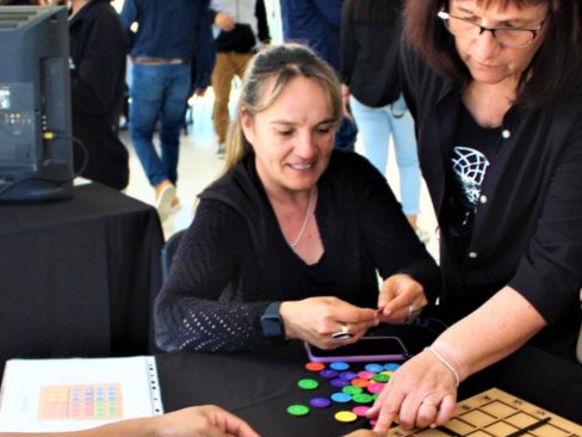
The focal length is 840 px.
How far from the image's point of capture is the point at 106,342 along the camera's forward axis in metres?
2.03

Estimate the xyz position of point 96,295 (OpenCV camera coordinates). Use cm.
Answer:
(-46, 18, 199)

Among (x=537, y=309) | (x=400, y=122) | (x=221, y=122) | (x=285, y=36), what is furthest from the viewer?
(x=221, y=122)

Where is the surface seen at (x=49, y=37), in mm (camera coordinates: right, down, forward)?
(-582, -435, 2053)

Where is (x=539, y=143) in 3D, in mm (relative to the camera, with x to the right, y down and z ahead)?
(432, -130, 1462)

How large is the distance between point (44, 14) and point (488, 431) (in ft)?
4.93

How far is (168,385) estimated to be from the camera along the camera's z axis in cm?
128

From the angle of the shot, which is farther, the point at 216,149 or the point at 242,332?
the point at 216,149

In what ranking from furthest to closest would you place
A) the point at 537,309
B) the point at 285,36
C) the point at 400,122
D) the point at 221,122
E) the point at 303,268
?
the point at 221,122, the point at 285,36, the point at 400,122, the point at 303,268, the point at 537,309

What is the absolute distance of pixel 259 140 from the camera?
1709mm

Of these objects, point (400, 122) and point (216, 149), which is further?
point (216, 149)

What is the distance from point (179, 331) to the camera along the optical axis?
4.69 ft

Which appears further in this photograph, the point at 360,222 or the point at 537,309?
the point at 360,222

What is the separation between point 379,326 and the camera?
149cm

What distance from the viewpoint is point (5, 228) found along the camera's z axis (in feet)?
6.18

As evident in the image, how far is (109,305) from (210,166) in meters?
3.73

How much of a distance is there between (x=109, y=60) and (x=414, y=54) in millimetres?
1450

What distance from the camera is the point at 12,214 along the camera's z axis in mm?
1998

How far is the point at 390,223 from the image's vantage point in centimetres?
180

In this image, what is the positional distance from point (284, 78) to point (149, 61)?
117 inches

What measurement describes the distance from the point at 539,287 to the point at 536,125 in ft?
1.00

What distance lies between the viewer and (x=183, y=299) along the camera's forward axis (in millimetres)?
1500

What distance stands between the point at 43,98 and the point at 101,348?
0.62 m
